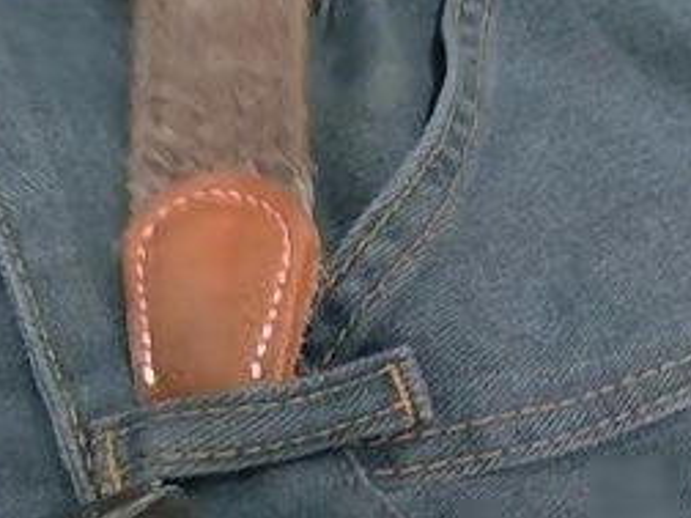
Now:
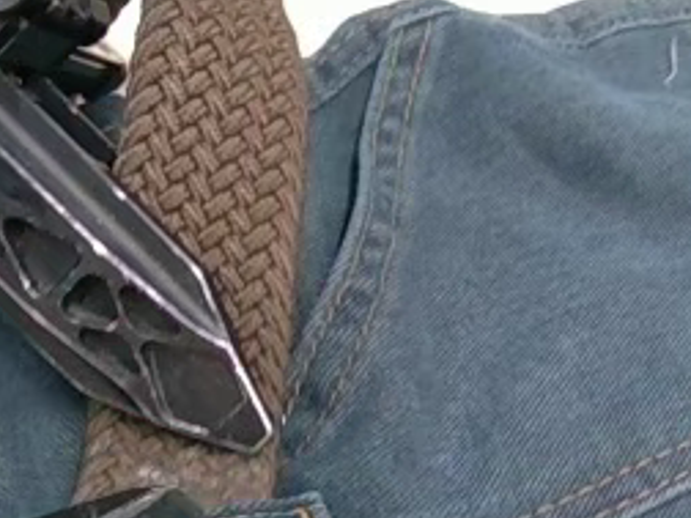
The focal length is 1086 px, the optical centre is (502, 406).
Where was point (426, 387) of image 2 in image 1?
[510, 260]
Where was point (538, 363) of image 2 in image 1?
[620, 243]
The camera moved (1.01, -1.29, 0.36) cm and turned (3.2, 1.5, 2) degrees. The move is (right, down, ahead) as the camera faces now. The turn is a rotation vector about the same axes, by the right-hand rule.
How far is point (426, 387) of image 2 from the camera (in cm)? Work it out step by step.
Same point in image 1: (510, 260)
Lens distortion: small
With the camera's turn undone = (510, 260) rotated by (-3.2, -1.5, -2) degrees = (478, 322)
Disparity in y = 322 - 387 = -65 px
Pixels from centre = 322 - 406 = -84 px
Depth = (focal length · move down - pixels from centre · move ahead) / disparity = (1086 · (-1.29) - (-84) · 0.36) / (-65) = (-1400.94 - (-30.24)) / (-65) = -1370.7 / (-65) = 21.1 cm
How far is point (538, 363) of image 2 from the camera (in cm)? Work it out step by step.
Same point in image 1: (620, 243)
Lens distortion: small
With the camera's turn undone = (620, 243) rotated by (-3.2, -1.5, -2) degrees = (586, 301)
Disparity in y = 301 - 363 = -62 px
Pixels from centre = 301 - 406 = -105 px
Depth = (focal length · move down - pixels from centre · move ahead) / disparity = (1086 · (-1.29) - (-105) · 0.36) / (-62) = (-1400.94 - (-37.8)) / (-62) = -1363.14 / (-62) = 22.0 cm
